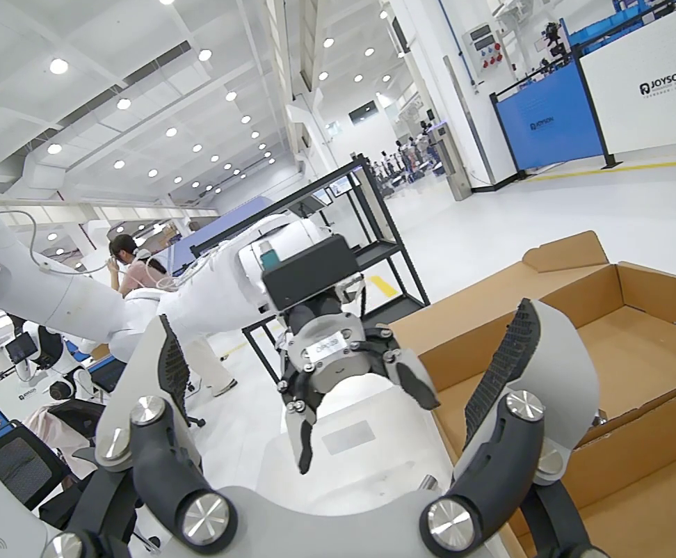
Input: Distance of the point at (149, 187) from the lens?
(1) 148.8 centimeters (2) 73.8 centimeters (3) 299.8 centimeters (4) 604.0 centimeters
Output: 4
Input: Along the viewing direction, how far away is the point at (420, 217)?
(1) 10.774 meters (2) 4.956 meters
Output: 2
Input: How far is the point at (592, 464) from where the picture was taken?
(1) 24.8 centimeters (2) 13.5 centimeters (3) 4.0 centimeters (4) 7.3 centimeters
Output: 1
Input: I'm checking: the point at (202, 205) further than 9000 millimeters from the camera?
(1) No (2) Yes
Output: 1
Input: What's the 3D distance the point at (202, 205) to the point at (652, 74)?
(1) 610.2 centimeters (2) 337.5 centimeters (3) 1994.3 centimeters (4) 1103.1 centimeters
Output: 1
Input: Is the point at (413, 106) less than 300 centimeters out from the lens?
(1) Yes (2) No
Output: 2
